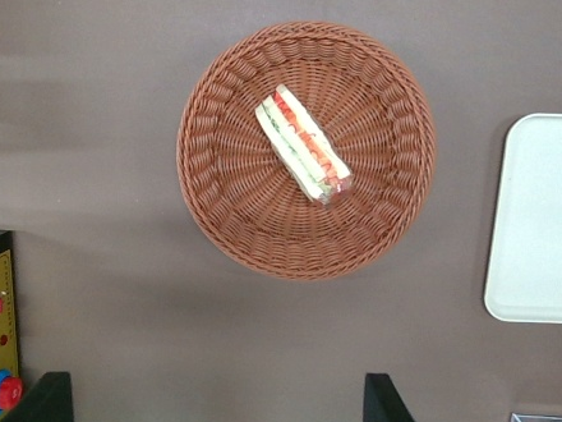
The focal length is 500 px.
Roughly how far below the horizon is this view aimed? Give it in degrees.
78
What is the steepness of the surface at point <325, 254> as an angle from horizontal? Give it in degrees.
48
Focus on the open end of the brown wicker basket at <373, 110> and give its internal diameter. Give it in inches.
10.8
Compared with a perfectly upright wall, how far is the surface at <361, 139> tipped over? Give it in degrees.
89
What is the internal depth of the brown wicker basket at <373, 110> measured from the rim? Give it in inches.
1.9
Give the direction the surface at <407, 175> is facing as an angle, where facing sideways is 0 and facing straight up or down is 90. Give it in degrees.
31
